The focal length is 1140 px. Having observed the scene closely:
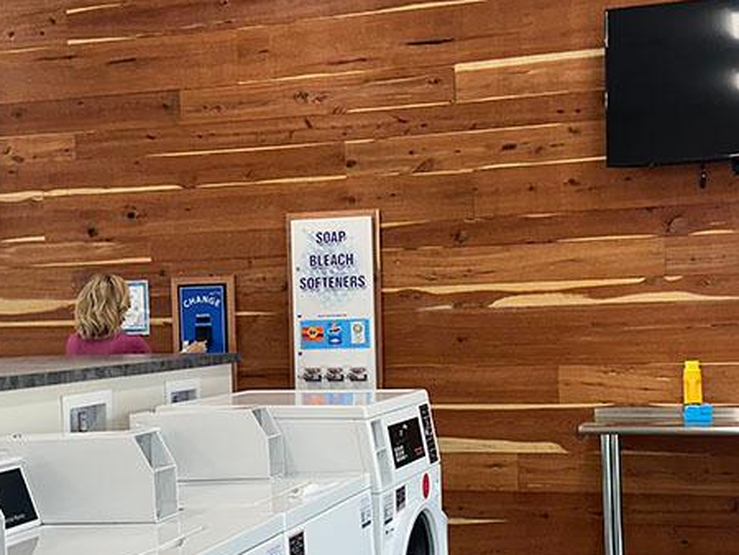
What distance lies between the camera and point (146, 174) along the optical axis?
528cm

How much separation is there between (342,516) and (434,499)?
0.74m

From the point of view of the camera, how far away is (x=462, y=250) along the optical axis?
4803 mm

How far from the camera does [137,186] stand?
5290 millimetres

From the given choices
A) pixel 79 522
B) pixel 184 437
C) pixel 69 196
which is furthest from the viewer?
pixel 69 196

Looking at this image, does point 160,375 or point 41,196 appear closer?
point 160,375

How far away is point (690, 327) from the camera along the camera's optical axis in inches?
177

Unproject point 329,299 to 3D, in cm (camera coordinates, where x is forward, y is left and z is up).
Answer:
(497, 17, -10)

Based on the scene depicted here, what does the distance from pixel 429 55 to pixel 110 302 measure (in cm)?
170

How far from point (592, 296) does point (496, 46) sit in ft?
3.64

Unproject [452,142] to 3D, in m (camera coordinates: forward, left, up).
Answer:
(4.83, -0.35, 0.57)

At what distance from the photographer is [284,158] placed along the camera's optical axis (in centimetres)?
508

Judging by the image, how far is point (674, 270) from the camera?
453cm

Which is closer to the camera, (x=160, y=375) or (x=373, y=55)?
(x=160, y=375)

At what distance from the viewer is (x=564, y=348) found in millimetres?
4661

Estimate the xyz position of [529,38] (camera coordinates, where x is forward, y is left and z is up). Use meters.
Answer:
(4.74, -0.66, 0.98)

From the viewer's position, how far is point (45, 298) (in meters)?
5.44

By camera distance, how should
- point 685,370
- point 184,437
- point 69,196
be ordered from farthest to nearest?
point 69,196, point 685,370, point 184,437

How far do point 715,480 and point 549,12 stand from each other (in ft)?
6.57

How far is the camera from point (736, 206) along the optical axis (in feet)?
14.6

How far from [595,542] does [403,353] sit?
1.12 metres

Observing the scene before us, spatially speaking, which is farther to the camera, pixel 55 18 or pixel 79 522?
pixel 55 18

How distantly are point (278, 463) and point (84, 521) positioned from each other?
0.65 m
